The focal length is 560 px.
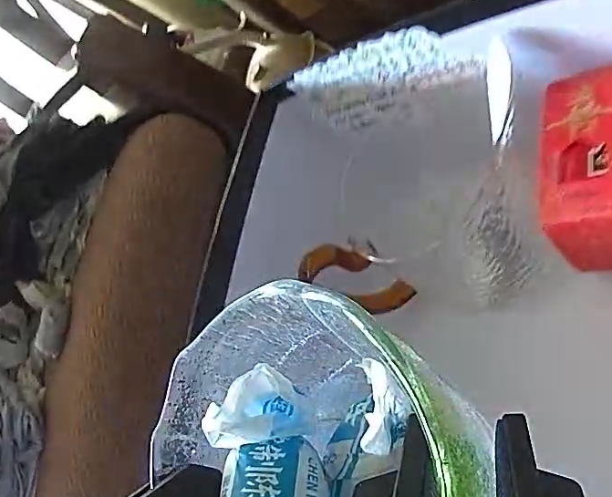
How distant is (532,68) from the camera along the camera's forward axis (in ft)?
0.827

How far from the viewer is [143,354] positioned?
25.08 inches

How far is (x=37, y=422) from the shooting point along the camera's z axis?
2.122 feet

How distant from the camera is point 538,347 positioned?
0.808 ft

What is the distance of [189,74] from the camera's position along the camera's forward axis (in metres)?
0.721

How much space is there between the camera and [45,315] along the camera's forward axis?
0.682 metres

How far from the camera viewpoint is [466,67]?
0.264 m

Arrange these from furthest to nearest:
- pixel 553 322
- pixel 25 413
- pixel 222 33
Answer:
pixel 222 33, pixel 25 413, pixel 553 322

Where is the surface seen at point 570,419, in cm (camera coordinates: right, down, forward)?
(11.3, 7.5, 22.1)

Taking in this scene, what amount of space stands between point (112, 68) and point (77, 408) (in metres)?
0.402

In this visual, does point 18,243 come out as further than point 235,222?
Yes

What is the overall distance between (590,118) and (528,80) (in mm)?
69

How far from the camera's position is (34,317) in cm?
75.0

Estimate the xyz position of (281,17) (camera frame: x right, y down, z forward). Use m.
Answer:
(-0.075, -0.496, 1.172)

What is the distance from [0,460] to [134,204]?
1.187 ft

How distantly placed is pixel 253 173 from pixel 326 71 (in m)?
0.067

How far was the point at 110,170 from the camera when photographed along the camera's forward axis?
768 mm

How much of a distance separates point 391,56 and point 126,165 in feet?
1.793

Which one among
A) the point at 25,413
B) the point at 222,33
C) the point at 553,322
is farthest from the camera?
the point at 222,33

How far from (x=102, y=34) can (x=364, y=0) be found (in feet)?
2.611

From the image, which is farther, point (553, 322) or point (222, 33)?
point (222, 33)

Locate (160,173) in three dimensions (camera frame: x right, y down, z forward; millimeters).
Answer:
(-186, -95, 705)
